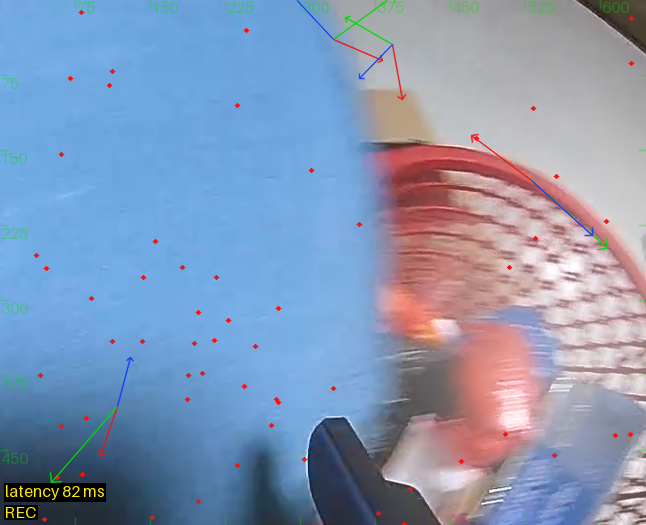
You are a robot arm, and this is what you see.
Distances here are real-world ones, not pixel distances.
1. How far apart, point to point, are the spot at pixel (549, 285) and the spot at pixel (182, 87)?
about 0.251 metres
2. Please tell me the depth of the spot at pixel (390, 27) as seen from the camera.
about 1.418 metres
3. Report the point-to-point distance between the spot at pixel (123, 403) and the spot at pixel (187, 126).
about 0.108 metres
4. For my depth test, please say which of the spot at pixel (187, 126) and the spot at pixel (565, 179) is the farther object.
the spot at pixel (565, 179)
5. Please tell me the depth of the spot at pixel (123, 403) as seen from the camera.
about 0.152 metres
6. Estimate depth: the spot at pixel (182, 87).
about 0.225 metres
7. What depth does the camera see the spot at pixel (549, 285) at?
about 0.356 metres
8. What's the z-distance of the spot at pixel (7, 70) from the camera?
about 0.209 metres
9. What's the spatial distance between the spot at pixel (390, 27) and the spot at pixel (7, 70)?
about 1.346 metres
